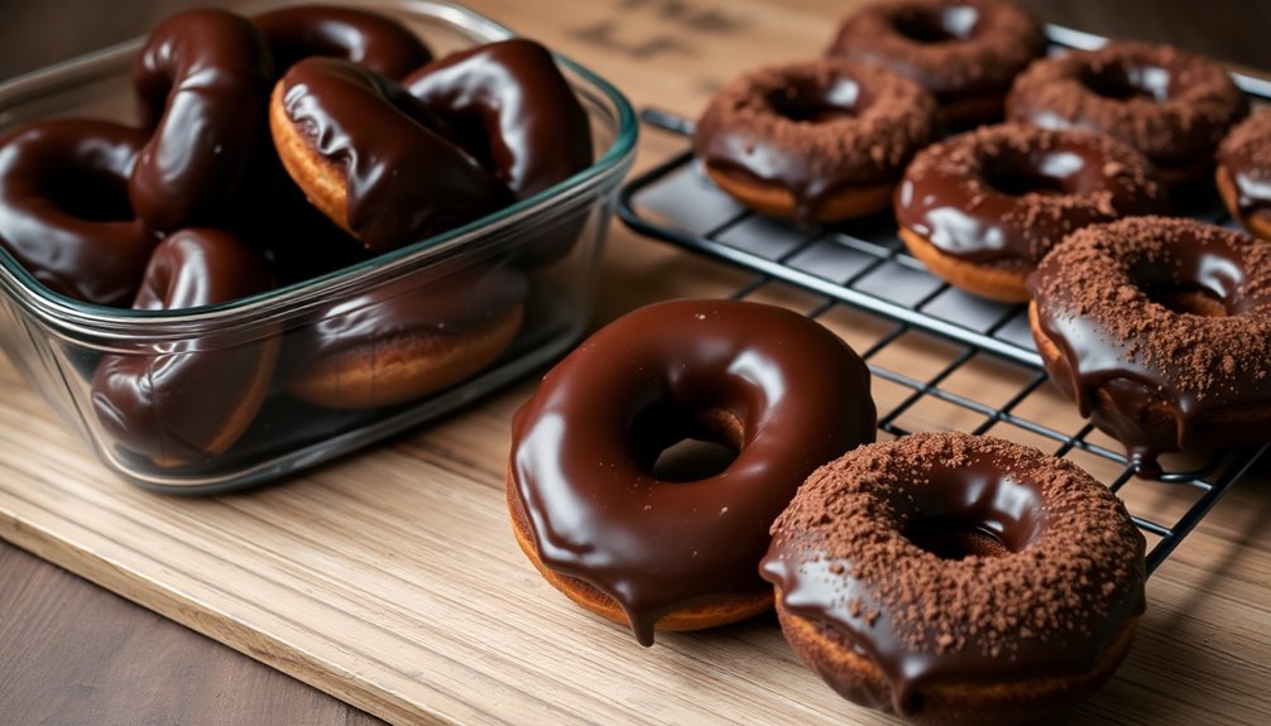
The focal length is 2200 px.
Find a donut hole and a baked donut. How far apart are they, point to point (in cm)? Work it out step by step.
Donut hole: pixel (687, 442), depth ~ 57.5 cm
Baked donut: pixel (652, 412), depth ~ 54.3 cm
Gap in the image plane ~ 1.3 cm
Depth gap = 57.5 - 54.3 = 3.2 cm
Straight-line distance = sqrt(gap in the image plane**2 + depth gap**2) = sqrt(1.3**2 + 3.2**2) = 3.5 cm
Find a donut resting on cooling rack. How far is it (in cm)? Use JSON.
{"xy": [814, 138], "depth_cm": 66.4}
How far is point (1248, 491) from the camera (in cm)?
57.5
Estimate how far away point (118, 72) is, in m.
0.67
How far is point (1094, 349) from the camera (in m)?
0.55
